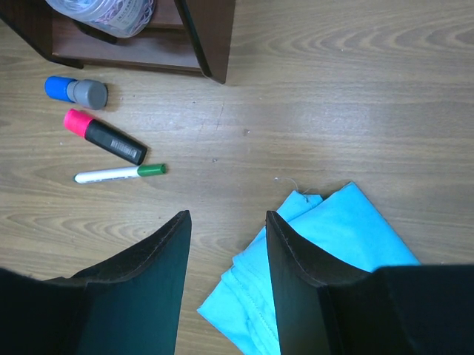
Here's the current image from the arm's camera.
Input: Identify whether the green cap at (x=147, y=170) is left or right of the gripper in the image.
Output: left
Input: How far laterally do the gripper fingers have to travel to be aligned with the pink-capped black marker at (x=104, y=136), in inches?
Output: left: 5.8 inches
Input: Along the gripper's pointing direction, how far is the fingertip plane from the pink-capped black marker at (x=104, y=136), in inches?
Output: 6.8 inches
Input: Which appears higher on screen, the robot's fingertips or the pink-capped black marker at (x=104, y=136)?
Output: the pink-capped black marker at (x=104, y=136)
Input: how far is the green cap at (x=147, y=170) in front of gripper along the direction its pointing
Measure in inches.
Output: 5.6 inches
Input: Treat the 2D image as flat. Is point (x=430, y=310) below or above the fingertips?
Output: below
